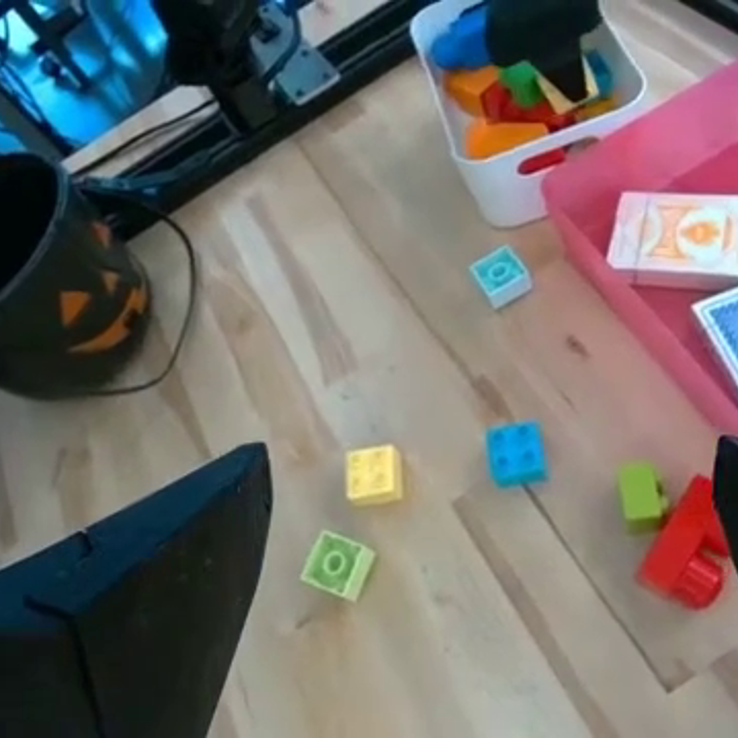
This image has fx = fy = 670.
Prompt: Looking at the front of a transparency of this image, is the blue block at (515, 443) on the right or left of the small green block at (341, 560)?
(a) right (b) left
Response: a

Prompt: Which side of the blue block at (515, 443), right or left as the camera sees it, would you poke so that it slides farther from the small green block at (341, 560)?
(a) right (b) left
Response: b

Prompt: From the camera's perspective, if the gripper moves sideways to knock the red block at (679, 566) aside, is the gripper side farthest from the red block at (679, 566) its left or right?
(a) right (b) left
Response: b

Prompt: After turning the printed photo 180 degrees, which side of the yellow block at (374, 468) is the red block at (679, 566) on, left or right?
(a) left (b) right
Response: a

